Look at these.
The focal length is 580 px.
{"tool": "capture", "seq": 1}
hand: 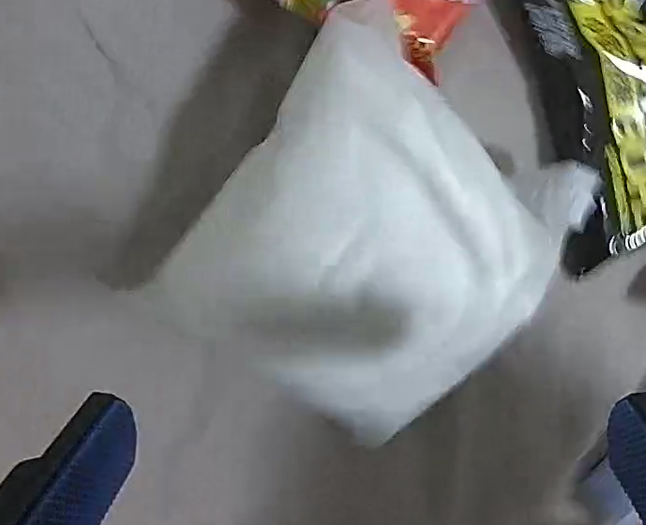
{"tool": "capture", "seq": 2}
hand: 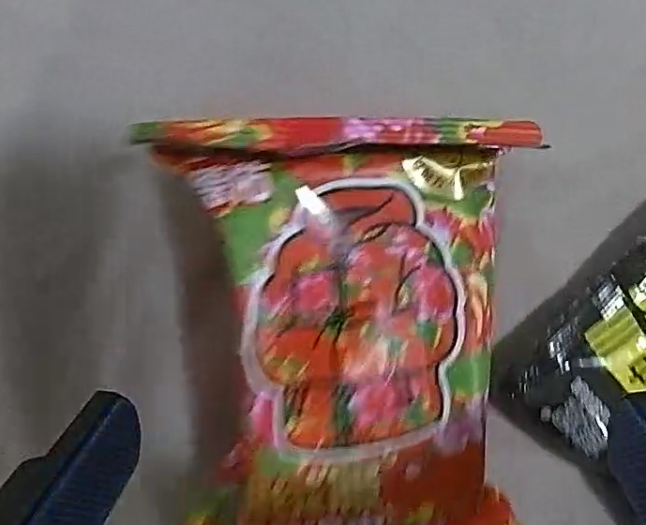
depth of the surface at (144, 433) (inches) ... 5
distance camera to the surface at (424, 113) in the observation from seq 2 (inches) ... 5
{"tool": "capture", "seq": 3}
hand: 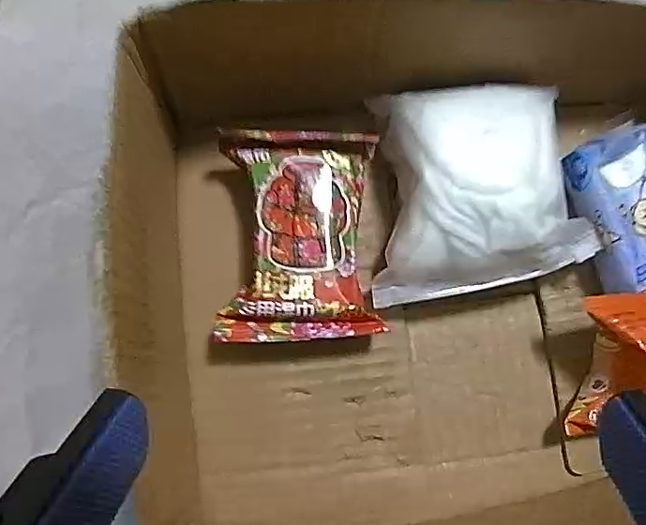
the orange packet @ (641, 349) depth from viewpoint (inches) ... 10
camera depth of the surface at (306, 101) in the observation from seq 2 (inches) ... 5
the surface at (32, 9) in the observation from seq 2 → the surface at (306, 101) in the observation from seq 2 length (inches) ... 3
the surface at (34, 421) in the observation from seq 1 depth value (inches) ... 6
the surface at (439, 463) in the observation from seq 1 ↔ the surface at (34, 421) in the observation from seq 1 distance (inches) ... 5
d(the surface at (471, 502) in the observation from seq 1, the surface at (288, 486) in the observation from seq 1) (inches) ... 3
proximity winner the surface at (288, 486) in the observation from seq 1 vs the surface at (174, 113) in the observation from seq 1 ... surface at (174, 113) in the observation from seq 1
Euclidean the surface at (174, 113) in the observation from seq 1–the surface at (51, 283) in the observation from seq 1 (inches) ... 2
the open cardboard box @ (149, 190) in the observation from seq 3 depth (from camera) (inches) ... 10
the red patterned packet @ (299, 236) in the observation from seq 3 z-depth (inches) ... 11
